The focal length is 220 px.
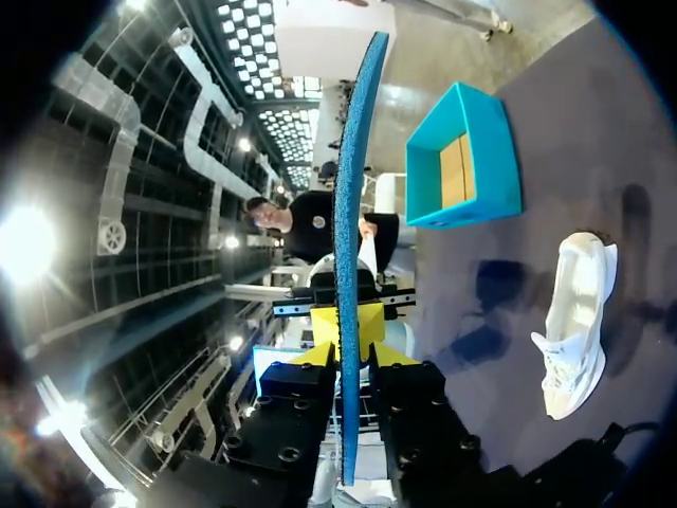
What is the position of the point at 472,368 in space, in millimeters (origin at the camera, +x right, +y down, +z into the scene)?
(321, 293, 489)

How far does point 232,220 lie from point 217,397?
5603mm

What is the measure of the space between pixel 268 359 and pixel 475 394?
1960 millimetres

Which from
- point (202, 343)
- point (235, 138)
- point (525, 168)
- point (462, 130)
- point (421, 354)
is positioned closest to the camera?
point (525, 168)

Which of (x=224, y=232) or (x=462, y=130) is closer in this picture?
(x=462, y=130)

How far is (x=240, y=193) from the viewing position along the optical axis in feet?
20.731

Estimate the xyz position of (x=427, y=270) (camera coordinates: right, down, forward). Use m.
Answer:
(0.288, 0.039, 0.830)

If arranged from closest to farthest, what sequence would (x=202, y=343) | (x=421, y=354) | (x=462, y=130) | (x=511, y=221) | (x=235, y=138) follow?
1. (x=511, y=221)
2. (x=462, y=130)
3. (x=421, y=354)
4. (x=202, y=343)
5. (x=235, y=138)

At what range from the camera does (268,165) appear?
7095 millimetres

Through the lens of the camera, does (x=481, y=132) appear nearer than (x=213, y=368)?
Yes

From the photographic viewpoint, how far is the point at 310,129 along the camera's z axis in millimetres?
6664

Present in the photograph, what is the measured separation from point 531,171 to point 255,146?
8.518m

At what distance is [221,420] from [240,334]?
10.171 ft

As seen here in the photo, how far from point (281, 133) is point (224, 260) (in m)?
4.795

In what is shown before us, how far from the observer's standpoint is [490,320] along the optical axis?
45.4 centimetres

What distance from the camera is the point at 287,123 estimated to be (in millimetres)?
6472

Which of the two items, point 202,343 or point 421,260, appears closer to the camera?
point 421,260

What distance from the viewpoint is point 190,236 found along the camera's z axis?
4.795 meters

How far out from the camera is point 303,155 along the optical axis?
722.5cm

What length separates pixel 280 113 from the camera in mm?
6224

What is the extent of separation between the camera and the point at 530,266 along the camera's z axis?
0.341 m

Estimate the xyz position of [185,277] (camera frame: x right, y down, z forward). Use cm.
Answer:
(-441.2, 46.1, 463.6)

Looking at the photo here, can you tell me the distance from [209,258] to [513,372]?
6.993m
